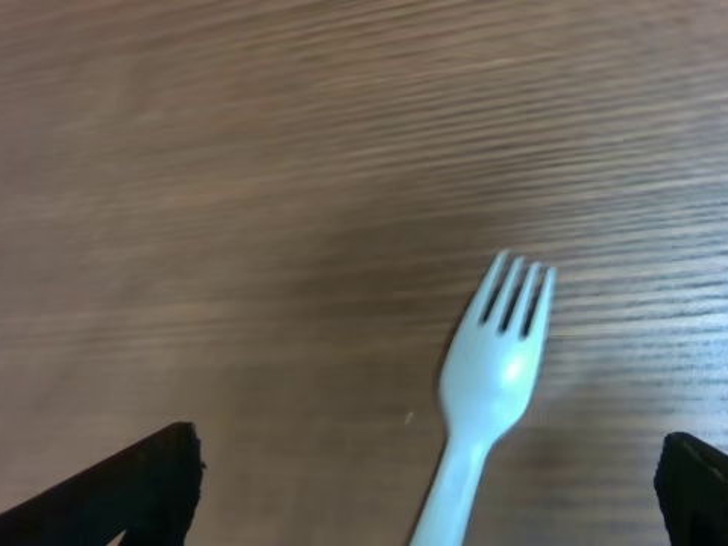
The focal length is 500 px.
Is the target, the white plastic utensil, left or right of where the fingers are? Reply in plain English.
From what I can see, right.
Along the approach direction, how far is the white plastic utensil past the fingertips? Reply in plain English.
Looks like 4.9 centimeters.
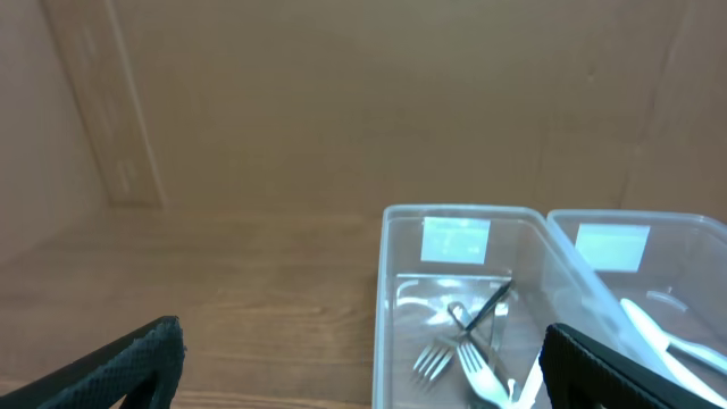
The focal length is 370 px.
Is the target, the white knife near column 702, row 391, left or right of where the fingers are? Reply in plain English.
From what I can see, right.
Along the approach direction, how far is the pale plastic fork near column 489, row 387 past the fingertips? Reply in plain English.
Looks like 14.3 centimeters.
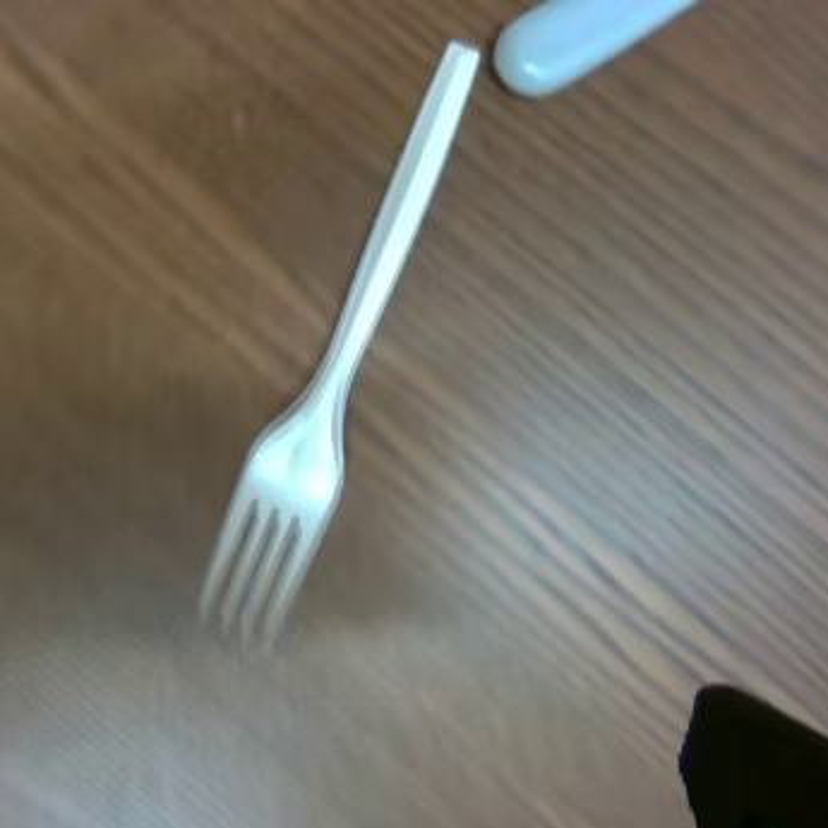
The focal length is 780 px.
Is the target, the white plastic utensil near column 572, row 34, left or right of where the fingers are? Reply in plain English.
From what I can see, right.
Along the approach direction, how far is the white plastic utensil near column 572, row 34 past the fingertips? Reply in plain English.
Looks like 16.4 centimeters.
